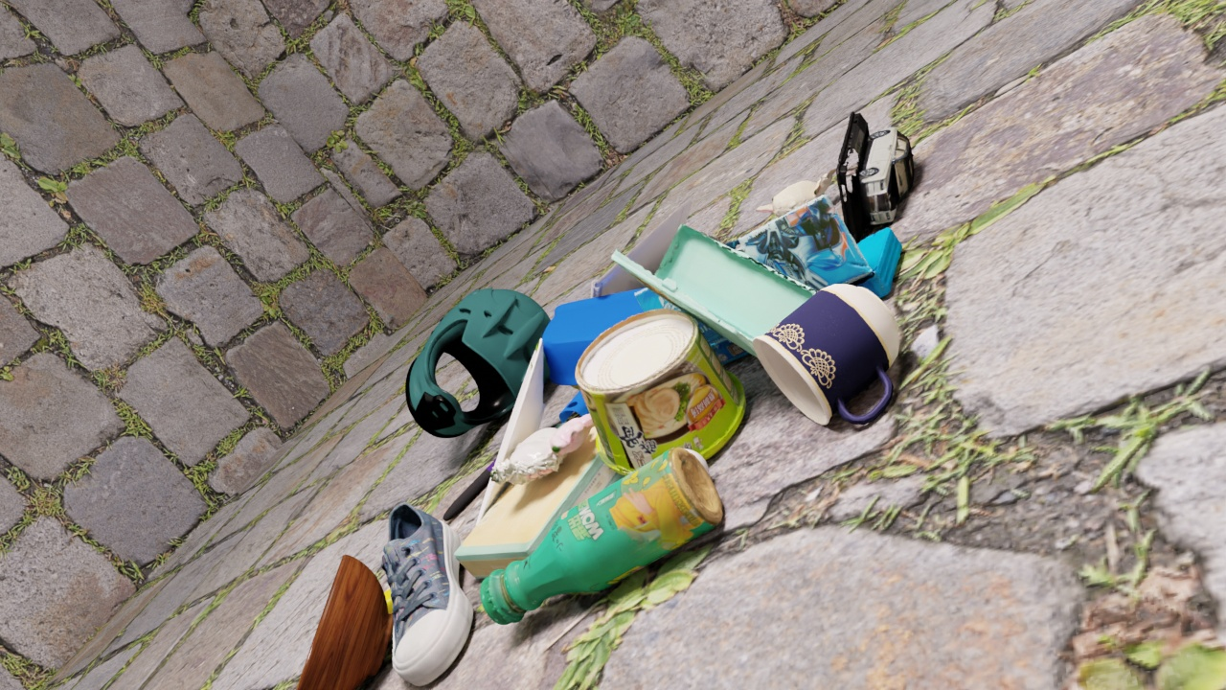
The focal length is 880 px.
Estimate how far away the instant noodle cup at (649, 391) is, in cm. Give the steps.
Edges: (656, 309), (706, 458)
Actual size ≈ 14.2 cm
Apparent size = √((706 - 656)² + (458 - 309)²) = 157 px
Depth = focal length × actual size / apparent size = 880 × 14.2 / 157 = 79.6 cm
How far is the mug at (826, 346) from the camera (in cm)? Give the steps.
Edges: (753, 347), (900, 347)
Actual size ≈ 11.3 cm
Apparent size = 900 - 753 = 147 px
Depth = focal length × actual size / apparent size = 880 × 11.3 / 147 = 67.6 cm
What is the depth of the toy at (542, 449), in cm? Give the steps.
Edges: (491, 476), (589, 431)
Actual size ≈ 10.5 cm
Apparent size = √((589 - 491)² + (476 - 431)²) = 108 px
Depth = focal length × actual size / apparent size = 880 × 10.5 / 108 = 85.6 cm
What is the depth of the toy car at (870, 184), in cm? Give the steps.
Edges: (890, 128), (859, 240)
Actual size ≈ 13.0 cm
Apparent size = √((890 - 859)² + (240 - 128)²) = 116 px
Depth = focal length × actual size / apparent size = 880 × 13.0 / 116 = 98.6 cm
